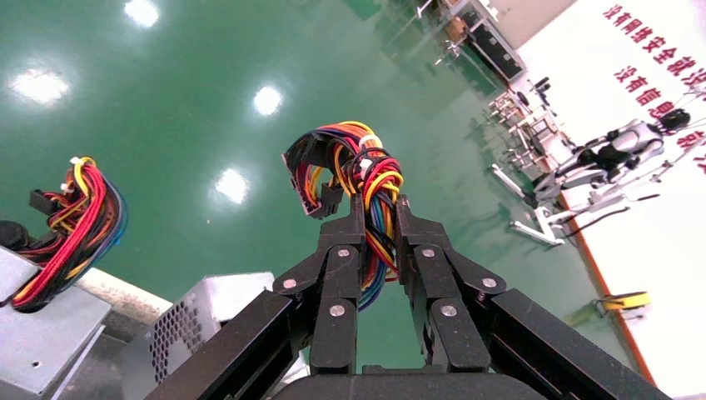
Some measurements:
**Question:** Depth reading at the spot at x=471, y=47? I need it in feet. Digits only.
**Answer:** 20.4

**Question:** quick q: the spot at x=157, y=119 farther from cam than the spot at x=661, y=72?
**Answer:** No

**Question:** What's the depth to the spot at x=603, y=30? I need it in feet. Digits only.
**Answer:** 19.3

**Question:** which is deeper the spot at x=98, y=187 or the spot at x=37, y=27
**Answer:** spot at x=37, y=27

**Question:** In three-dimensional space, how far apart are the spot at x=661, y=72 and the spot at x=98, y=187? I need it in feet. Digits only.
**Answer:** 22.3

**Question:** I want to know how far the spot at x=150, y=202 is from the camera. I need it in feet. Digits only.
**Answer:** 4.2

